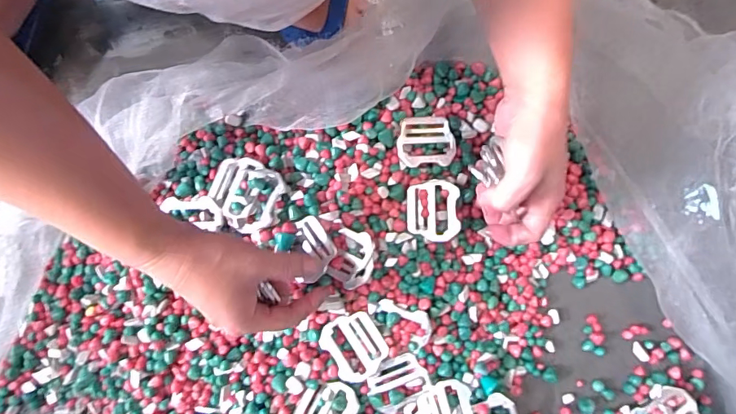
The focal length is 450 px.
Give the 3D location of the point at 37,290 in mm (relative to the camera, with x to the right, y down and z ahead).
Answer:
(-318, 80, 437)

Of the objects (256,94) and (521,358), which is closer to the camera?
(256,94)

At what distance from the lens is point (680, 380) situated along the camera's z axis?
1.398 feet

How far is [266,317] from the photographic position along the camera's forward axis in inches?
13.21

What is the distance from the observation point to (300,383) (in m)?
0.404

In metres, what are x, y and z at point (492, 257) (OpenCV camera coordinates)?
(0.120, 0.049, 0.435)

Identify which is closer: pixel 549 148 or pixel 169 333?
pixel 549 148

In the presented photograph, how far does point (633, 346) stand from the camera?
1.436 feet

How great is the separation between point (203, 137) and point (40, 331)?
0.240 metres

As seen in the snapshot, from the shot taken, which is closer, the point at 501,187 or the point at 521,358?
the point at 501,187

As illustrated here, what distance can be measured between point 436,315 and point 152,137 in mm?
298

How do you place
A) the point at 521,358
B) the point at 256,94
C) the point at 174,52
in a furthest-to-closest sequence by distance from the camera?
1. the point at 174,52
2. the point at 521,358
3. the point at 256,94

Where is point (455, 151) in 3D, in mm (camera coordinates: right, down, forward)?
(85, -54, 443)

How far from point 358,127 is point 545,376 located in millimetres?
297

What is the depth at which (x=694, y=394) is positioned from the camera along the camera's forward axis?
42.2 centimetres

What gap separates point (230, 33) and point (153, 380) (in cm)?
31.6

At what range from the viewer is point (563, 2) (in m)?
0.304

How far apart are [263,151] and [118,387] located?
0.259 metres

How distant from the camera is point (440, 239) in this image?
1.375ft

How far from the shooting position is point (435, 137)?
1.462 feet

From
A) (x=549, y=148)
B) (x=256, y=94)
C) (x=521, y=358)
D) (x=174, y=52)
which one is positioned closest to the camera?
(x=549, y=148)

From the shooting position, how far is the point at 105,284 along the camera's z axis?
0.434m

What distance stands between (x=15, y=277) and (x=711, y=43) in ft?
2.307
